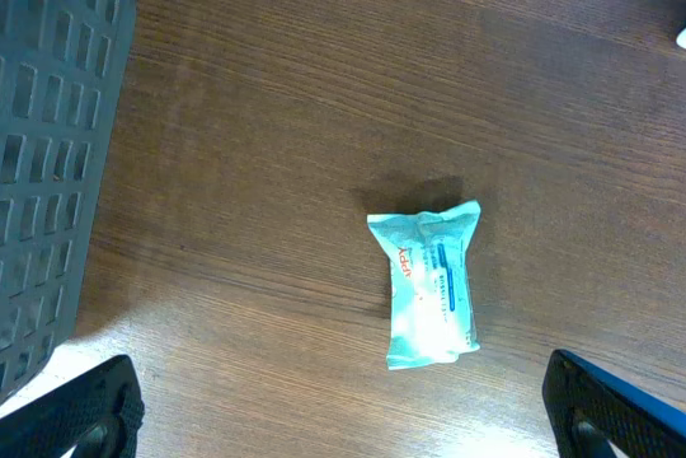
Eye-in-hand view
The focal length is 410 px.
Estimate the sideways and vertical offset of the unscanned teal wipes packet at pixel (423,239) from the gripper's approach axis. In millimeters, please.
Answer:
It's 59 mm right and 71 mm down in the gripper's frame.
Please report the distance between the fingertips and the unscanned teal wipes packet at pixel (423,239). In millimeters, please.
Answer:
Close to 225 mm.
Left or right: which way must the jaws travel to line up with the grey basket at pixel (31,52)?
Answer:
Left, that's it.
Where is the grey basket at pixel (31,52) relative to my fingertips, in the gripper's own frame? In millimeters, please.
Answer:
In the end effector's own frame, reaching the grey basket at pixel (31,52) takes a move of 169 mm left, 61 mm up and 169 mm forward.
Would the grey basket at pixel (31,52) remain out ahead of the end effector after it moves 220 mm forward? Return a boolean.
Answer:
False
